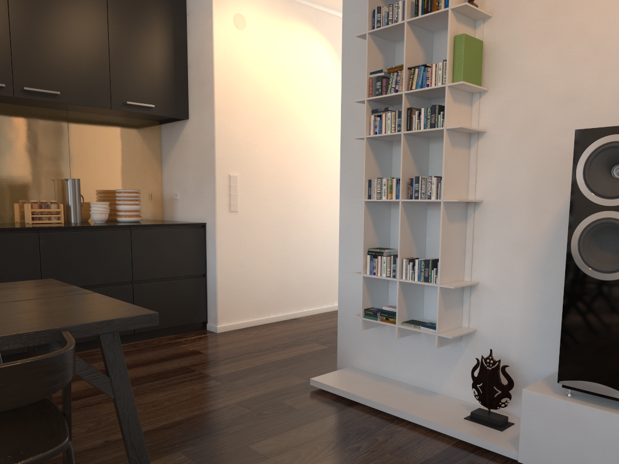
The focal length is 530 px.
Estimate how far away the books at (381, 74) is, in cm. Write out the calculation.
Opposite edges: (369, 74), (389, 74)
Real size ~ 10.2 cm
Apparent size = 389 - 369 = 20 px
Depth = focal length * real size / apparent size = 530 * 10.2 / 20 = 270.3 cm
